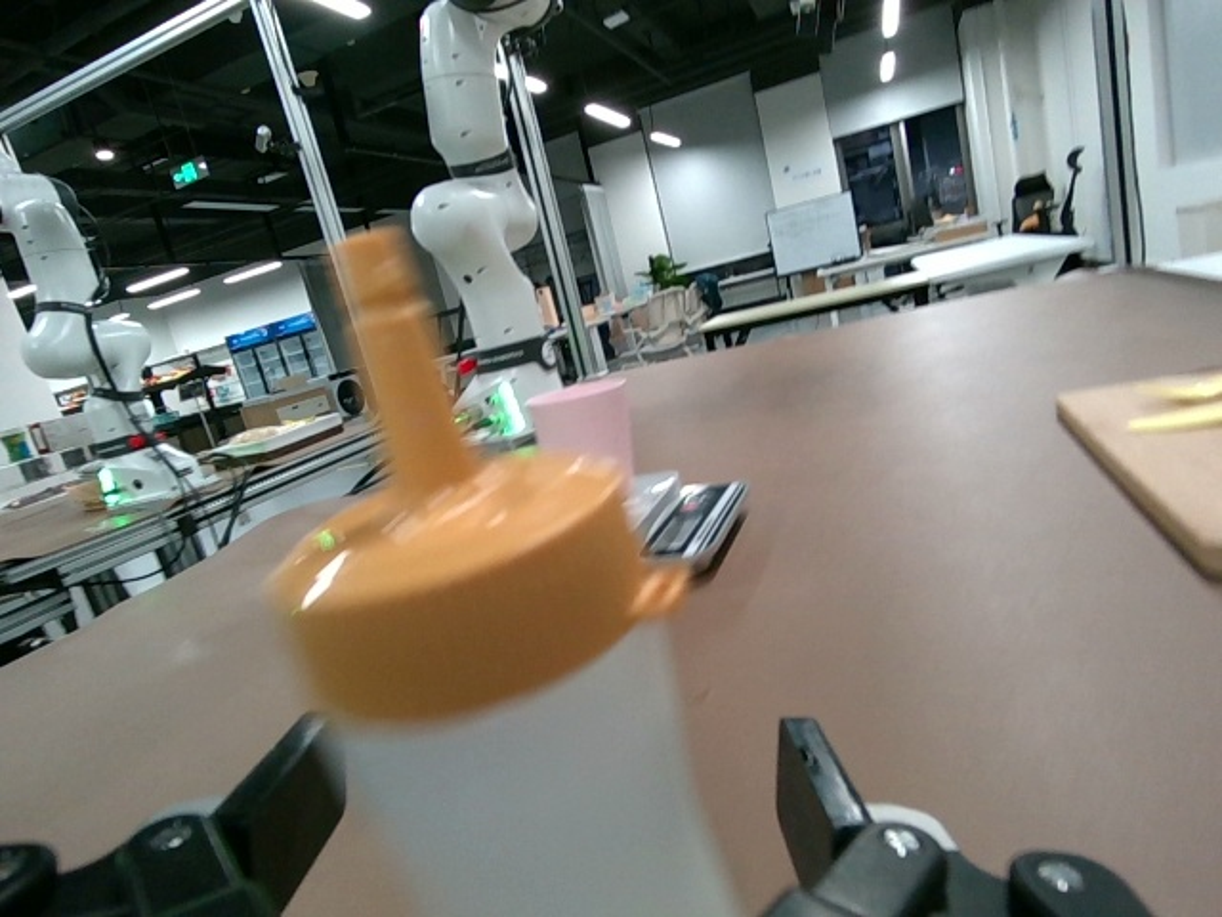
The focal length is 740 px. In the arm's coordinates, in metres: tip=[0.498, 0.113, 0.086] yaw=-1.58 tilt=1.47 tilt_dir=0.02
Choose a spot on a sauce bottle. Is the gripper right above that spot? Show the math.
Sauce bottle: pixel (516, 763)
Spot straight below the gripper: (567, 730)
Error right in the picture ≈ -0.003 m
Error up in the picture ≈ -0.033 m
Picture right, in the arm's axes = (cos(yaw), sin(yaw)) = (cos(-1.58), sin(-1.58)) = (-0.009, -1.000)
Picture up, in the arm's axes = (-sin(yaw), cos(yaw)) = (1.000, -0.009)
Move = error right * picture right + error up * picture up = -0.003 * (-0.009, -1.000) + (-0.033) * (1.000, -0.009) = (-0.033, 0.003) m
Target = tip + move = (0.498, 0.113) + (-0.033, 0.003) = (0.465, 0.116) m
Distance to move = sqrt((-0.033)^2 + 0.003^2) = 0.033 m
Lined up (within 0.02 m)? 0.033 >= 0.02, so no
